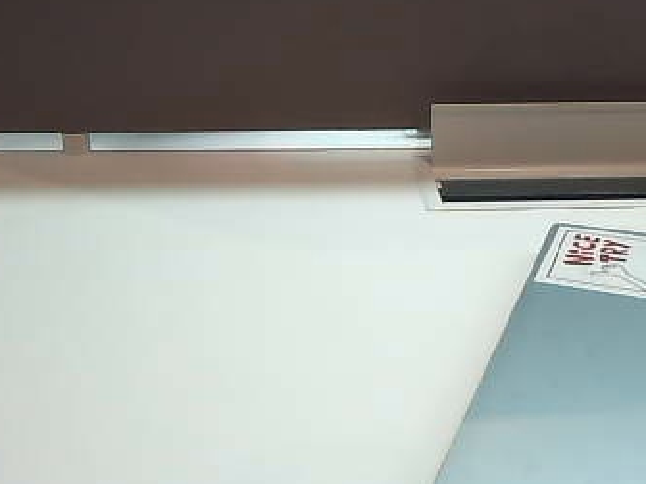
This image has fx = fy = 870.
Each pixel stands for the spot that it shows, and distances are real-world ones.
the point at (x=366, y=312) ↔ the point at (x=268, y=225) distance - 159 mm.
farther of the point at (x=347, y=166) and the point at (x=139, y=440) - The point at (x=347, y=166).
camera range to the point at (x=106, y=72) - 803 mm.
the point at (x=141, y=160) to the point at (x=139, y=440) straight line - 450 mm.
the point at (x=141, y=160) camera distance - 825 mm.
